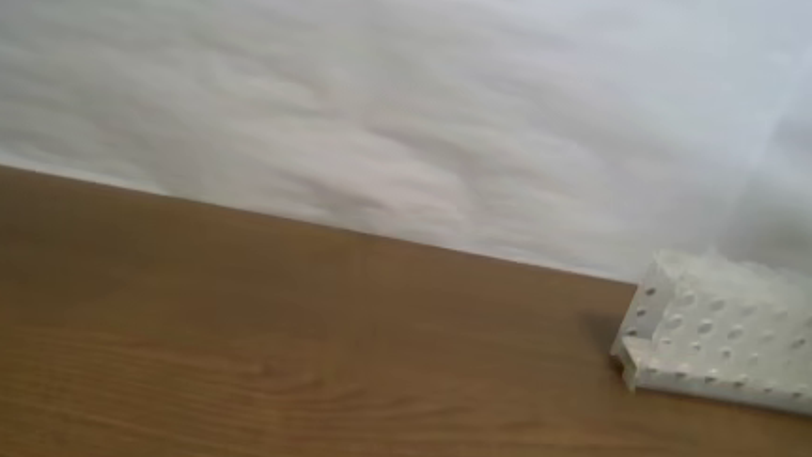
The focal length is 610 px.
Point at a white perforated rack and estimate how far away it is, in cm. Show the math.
Pixel: (743, 331)
Edge pixels: (763, 406), (785, 272)
Size in the image = √((785 - 763)² + (406 - 272)²) = 136 px
Physical size ≈ 9.9 cm
Distance = focal length · physical size / size in the image = 610 · 9.9 / 136 = 44.4 cm
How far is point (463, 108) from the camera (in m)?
0.56
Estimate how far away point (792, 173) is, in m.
0.55
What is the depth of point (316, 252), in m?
0.58
